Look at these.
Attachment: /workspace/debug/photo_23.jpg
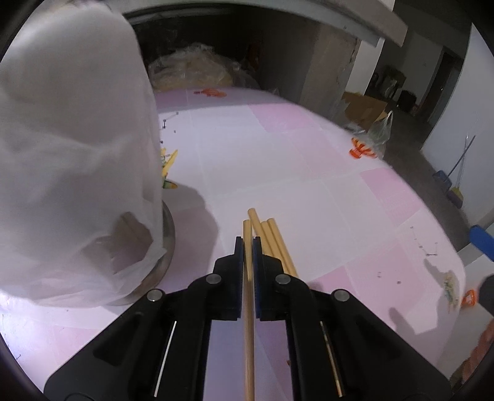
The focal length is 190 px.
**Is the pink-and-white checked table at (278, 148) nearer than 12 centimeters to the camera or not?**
no

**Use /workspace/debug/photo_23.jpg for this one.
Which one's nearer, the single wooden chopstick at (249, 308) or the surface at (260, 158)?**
the single wooden chopstick at (249, 308)

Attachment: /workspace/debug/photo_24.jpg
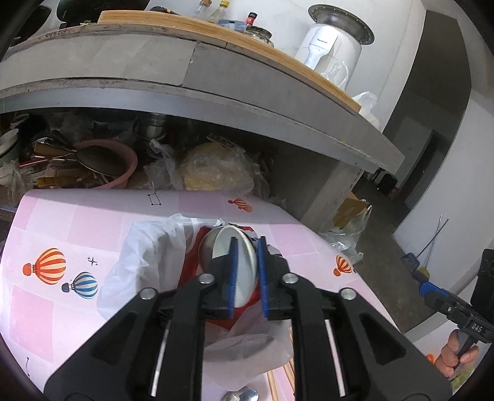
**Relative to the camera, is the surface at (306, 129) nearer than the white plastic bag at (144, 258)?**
no

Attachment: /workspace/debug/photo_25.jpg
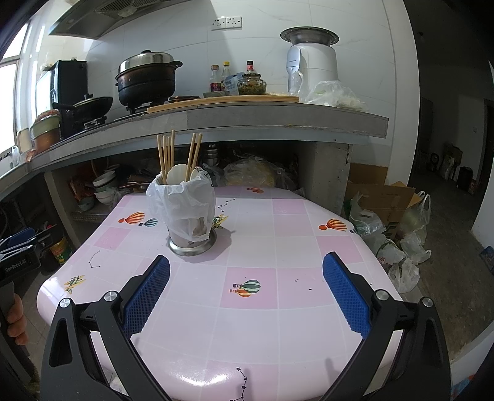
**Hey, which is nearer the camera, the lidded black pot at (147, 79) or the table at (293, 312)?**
the table

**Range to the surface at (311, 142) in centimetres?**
58.3 centimeters

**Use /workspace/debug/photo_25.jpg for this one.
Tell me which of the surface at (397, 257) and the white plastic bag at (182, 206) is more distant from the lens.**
the surface at (397, 257)

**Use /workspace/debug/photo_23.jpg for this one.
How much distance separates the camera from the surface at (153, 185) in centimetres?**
8.6 centimeters

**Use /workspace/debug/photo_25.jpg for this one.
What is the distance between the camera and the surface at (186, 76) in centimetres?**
86.0 centimeters

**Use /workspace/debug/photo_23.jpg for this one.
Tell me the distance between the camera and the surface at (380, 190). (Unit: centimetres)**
22.5 centimeters

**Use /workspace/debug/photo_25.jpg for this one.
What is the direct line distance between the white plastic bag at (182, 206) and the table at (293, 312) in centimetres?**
26.4 centimeters

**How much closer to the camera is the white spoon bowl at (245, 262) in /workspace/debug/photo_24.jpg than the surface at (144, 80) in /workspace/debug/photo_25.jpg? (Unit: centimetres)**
45.1 centimeters

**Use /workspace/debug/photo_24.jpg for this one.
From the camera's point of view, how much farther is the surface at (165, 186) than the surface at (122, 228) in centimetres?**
17.0 centimeters

